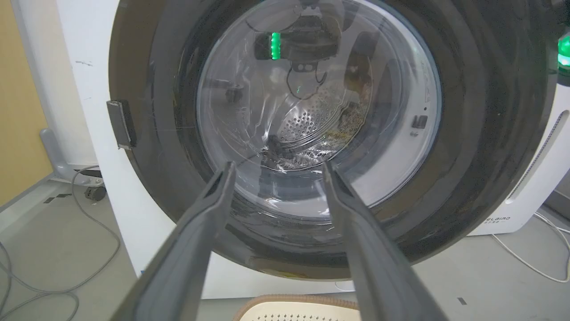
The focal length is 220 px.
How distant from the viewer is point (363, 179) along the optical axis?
1.271ft

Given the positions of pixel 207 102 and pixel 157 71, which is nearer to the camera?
pixel 157 71

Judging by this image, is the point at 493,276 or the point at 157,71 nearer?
the point at 157,71

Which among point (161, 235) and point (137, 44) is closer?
point (137, 44)

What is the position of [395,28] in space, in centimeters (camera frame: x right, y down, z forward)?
(15.4, -17.0, 28.3)

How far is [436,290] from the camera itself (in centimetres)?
58.0

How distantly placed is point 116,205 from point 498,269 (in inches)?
42.04

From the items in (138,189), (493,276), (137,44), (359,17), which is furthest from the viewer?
(493,276)

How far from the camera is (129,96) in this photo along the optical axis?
0.255 meters

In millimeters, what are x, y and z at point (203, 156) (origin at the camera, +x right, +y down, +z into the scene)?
(-116, 2, 326)

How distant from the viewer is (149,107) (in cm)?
26.7

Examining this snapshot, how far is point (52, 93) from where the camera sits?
735mm

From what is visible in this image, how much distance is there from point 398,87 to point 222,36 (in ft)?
0.861

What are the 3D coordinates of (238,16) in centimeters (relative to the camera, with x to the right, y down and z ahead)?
(-5.2, -17.0, 26.2)

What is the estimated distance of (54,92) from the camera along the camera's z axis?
0.733 meters

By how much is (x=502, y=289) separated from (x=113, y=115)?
1.032m

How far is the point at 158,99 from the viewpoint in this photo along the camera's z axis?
267 millimetres

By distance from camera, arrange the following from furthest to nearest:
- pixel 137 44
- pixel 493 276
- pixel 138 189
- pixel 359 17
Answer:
pixel 493 276
pixel 138 189
pixel 359 17
pixel 137 44

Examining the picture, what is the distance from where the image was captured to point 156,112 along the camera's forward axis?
27.2 centimetres

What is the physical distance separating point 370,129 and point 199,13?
1.006 feet

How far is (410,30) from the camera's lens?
0.916 ft

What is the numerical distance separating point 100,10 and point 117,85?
8.6 cm
